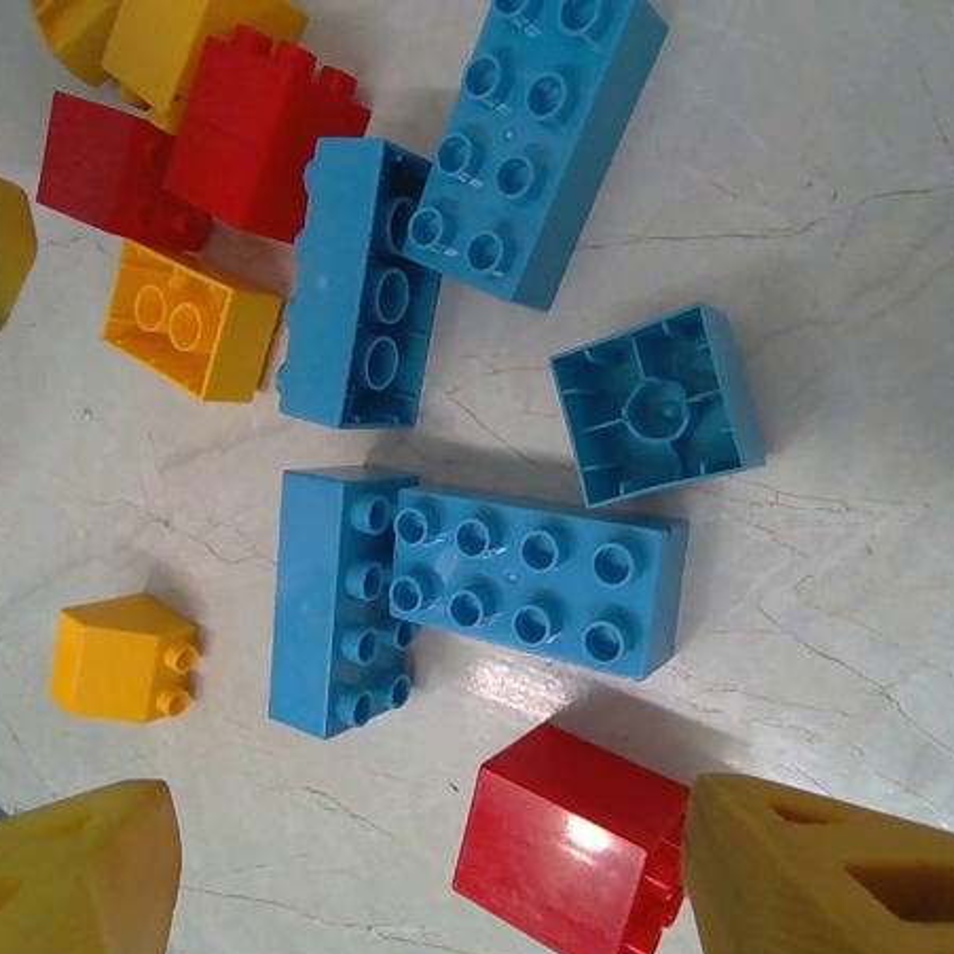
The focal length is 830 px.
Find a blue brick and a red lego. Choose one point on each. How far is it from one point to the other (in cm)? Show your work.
Blue brick: pixel (555, 79), depth ≈ 16.4 cm
Red lego: pixel (574, 840), depth ≈ 16.6 cm
Offset across the image ≈ 15.2 cm
Depth offset = 16.6 − 16.4 = 0.2 cm
Distance = √(offset across the image² + depth offset²) = √(15.2² + 0.2²) = 15.2 cm
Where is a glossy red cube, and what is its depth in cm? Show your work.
Pixel: (102, 168)
Edge pixels: (108, 232), (146, 122)
Apparent span = √((146 − 108)² + (232 − 122)²) = 116 px
True span ≈ 3.1 cm
Depth = focal length × true span / apparent span = 830 × 3.1 / 116 = 22.2 cm
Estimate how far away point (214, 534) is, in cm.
26.1
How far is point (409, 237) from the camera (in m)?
0.183
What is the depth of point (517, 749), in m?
0.187
